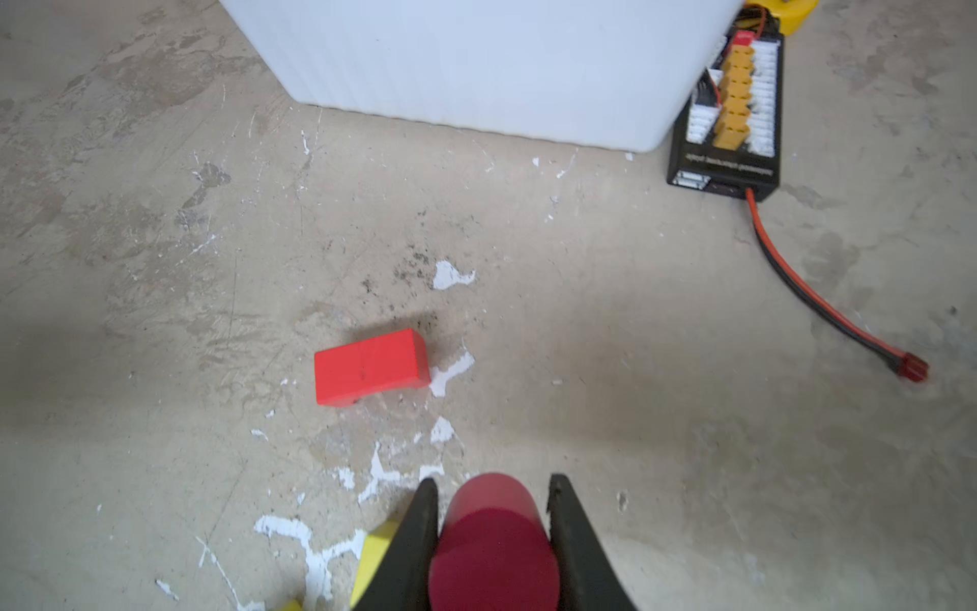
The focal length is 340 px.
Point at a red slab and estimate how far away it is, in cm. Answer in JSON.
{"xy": [370, 365], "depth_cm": 19.9}
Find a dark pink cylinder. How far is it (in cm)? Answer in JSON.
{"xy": [494, 546], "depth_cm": 7.0}
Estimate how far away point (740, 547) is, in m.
0.19
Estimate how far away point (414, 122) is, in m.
0.29
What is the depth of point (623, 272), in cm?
23.7
